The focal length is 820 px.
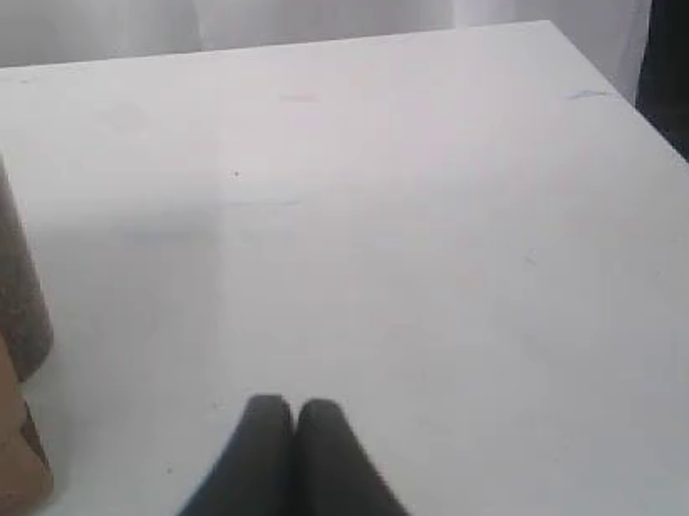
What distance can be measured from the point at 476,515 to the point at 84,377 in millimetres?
185

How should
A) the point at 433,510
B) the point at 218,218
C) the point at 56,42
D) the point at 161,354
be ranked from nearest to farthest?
1. the point at 433,510
2. the point at 161,354
3. the point at 218,218
4. the point at 56,42

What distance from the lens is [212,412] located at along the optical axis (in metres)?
0.354

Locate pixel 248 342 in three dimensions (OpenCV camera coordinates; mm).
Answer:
(-45, 40, 389)

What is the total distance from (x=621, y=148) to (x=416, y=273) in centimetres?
17.7

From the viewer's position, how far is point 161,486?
1.059 ft

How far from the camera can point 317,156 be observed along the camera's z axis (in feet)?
1.772

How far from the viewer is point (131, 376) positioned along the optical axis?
1.231ft

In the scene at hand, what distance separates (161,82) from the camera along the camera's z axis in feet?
2.178

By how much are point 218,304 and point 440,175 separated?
170 millimetres

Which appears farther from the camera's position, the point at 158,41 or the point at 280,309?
the point at 158,41

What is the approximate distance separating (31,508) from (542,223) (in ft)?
0.953

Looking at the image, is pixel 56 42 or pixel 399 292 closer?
pixel 399 292

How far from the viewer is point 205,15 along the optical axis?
0.787 m

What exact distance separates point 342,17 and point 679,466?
59.6cm

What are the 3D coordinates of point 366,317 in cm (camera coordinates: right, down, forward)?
(1.0, 2.9, 40.0)

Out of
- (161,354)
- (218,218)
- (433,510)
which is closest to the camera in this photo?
(433,510)

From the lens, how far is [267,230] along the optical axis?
1.541ft

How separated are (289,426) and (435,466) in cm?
23.0

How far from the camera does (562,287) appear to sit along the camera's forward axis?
0.410 m

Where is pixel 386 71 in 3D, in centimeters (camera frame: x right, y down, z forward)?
(3.3, -14.6, 64.6)

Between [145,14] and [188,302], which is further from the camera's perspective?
[145,14]

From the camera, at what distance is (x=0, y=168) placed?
0.326m
